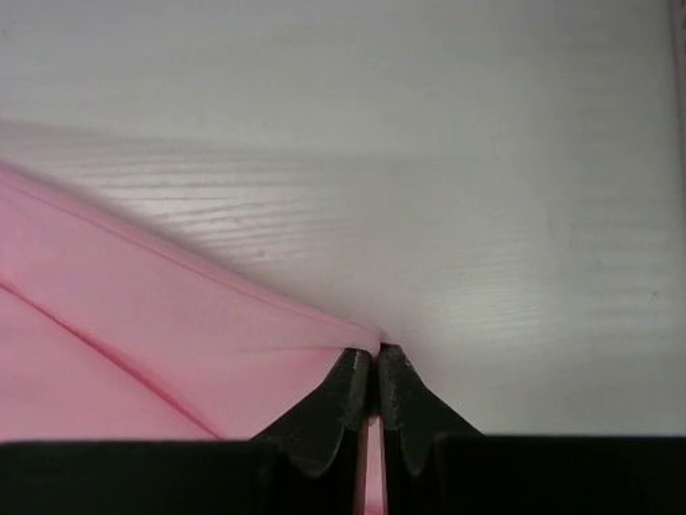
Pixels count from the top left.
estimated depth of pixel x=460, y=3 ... 25.7 centimeters
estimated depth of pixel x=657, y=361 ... 24.2 centimeters
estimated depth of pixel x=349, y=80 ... 25.8 centimeters
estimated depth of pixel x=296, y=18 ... 26.1 centimeters
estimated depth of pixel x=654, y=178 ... 24.7 centimeters
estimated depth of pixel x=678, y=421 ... 24.0 centimeters
